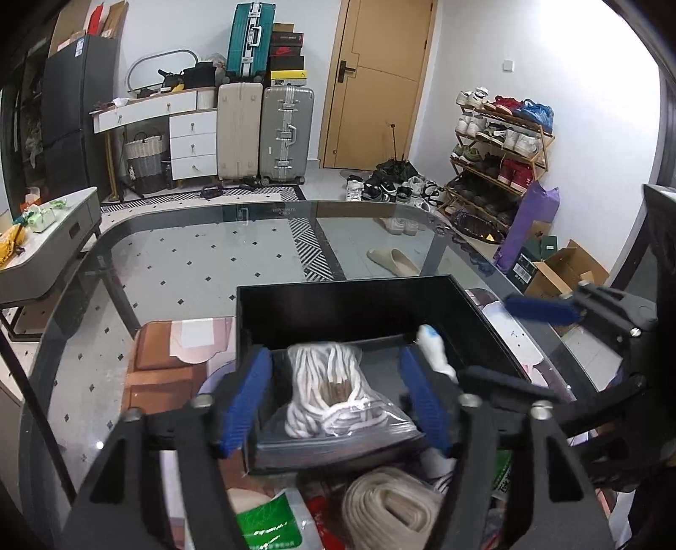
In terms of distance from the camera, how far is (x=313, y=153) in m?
2.18

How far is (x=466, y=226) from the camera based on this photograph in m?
1.00

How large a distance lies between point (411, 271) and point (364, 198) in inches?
52.40

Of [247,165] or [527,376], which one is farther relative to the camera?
[247,165]

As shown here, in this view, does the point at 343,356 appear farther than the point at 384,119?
No

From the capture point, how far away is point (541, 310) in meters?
0.14

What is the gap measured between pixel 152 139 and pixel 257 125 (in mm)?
784

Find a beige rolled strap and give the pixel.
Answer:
[393, 507]

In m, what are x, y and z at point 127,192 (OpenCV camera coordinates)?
(-1.708, -0.727, 1.517)

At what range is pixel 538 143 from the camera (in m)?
0.96

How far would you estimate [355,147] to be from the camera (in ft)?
7.26

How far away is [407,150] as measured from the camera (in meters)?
2.35

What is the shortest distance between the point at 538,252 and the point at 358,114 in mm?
1871

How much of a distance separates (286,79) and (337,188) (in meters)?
0.93

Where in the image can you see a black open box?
(338,304)

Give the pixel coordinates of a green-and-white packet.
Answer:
[270,529]

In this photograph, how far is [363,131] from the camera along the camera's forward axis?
2126 millimetres

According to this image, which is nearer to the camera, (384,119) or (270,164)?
(270,164)

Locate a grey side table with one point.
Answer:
(50, 237)

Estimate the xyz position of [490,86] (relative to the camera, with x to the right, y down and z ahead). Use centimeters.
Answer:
(115.4, -145.9, 126.5)

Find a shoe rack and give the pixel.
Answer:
[498,148]

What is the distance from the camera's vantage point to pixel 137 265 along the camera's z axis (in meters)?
0.31
